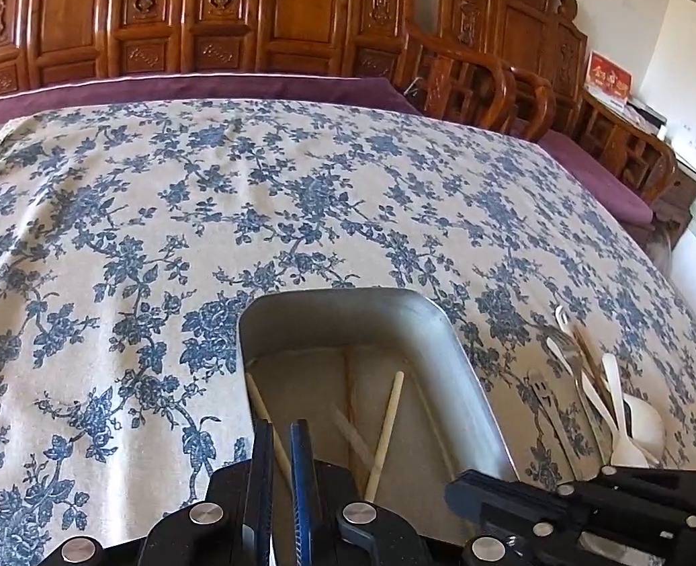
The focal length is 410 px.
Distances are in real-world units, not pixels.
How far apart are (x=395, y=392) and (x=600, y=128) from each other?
5.305ft

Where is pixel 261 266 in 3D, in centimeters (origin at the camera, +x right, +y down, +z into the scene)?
(-6.7, -1.3, 31.7)

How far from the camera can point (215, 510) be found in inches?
2.86

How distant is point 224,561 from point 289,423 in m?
0.164

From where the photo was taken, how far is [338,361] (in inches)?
10.34

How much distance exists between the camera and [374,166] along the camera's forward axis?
491mm

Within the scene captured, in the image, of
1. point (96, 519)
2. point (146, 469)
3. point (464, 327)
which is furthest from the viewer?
point (464, 327)

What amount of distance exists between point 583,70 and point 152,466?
6.285 ft

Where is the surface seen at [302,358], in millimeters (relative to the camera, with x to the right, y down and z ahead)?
(-28, 48, 258)

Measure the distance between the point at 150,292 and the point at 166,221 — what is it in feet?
0.276

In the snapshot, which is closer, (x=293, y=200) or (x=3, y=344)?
(x=3, y=344)

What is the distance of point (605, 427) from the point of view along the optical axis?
0.920 ft

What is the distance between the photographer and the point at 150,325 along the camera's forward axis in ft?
0.825

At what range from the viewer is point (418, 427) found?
0.797ft

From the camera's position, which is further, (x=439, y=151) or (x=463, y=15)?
(x=463, y=15)

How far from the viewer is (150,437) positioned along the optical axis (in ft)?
0.639

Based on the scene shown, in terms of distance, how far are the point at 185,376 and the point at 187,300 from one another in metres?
0.064

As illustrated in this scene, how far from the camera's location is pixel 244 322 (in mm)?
210

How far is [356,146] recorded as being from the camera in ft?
1.731

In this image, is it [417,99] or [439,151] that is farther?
[417,99]

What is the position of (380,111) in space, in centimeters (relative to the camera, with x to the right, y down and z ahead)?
(6.3, -29.3, 66.4)

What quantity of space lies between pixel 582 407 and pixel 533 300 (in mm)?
116

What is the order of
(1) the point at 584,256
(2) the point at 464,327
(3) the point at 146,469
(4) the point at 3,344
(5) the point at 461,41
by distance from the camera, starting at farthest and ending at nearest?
(5) the point at 461,41 → (1) the point at 584,256 → (2) the point at 464,327 → (4) the point at 3,344 → (3) the point at 146,469
